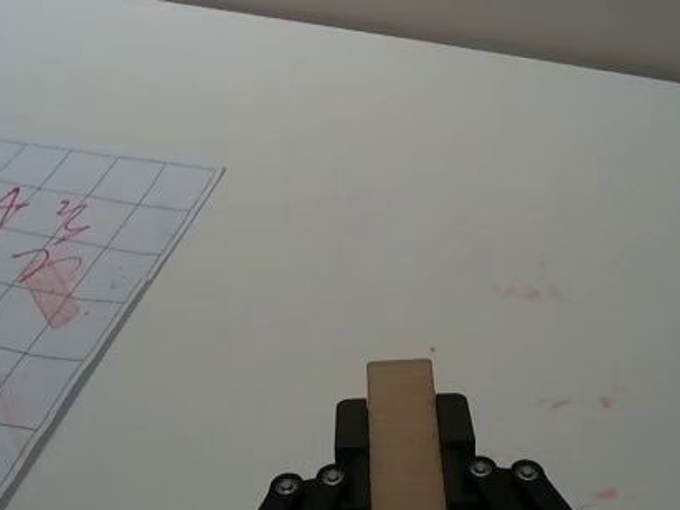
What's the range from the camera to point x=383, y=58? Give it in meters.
0.38 meters
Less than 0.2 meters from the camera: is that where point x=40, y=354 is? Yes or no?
No
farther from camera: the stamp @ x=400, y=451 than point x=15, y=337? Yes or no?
No
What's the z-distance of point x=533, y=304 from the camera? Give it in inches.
10 inches
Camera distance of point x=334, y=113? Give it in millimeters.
344 millimeters
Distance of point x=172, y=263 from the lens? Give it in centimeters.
27 centimeters
